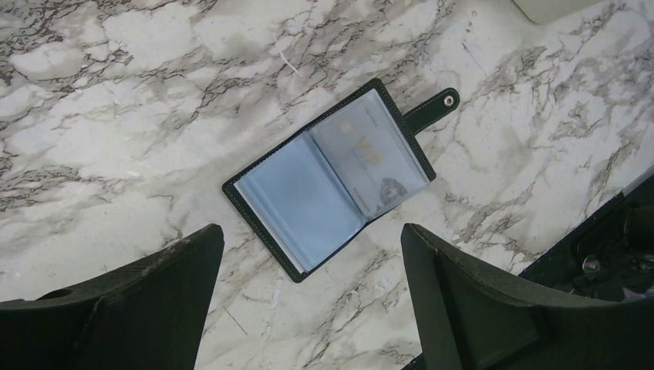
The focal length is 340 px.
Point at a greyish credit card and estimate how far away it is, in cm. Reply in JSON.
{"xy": [357, 136], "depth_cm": 27.2}
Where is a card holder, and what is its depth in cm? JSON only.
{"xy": [348, 167], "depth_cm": 27.9}
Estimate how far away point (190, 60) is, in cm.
24.8
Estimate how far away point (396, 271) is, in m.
0.317
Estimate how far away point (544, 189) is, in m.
0.375
